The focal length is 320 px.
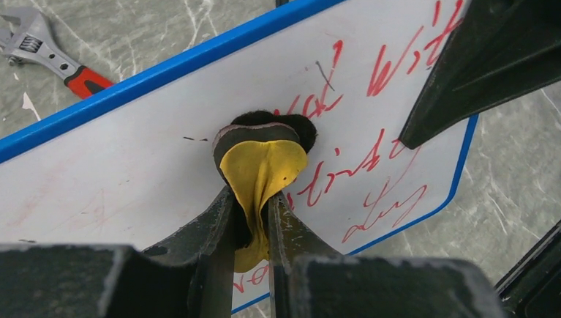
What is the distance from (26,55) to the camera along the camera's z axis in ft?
1.06

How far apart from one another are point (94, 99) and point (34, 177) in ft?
0.13

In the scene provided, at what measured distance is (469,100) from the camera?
0.16m

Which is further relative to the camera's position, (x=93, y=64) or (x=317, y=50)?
(x=93, y=64)

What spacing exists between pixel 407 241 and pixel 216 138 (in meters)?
0.24

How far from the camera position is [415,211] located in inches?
9.63

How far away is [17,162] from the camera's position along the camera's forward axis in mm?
107

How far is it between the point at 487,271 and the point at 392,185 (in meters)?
0.18

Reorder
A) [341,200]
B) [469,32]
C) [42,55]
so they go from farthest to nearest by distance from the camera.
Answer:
[42,55] → [341,200] → [469,32]

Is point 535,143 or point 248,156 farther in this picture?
point 535,143

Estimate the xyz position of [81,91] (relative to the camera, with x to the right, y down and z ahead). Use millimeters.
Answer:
(-204, -69, 313)

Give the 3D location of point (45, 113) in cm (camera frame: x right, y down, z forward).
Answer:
(-24.5, -4.7, 31.7)

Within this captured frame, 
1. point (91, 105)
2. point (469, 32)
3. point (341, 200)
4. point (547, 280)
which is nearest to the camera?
point (91, 105)

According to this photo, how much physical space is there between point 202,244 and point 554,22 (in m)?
0.16

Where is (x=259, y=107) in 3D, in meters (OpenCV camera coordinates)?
(-0.009, -0.021, 0.126)

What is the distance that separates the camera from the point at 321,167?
167 millimetres

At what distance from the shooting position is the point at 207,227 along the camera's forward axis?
0.09 meters

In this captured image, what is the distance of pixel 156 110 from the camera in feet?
0.37

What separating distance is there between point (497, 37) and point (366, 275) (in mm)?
138

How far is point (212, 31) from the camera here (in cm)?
36.8

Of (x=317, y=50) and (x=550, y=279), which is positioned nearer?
(x=317, y=50)

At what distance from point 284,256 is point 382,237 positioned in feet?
0.67

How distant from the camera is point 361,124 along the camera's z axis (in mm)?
155
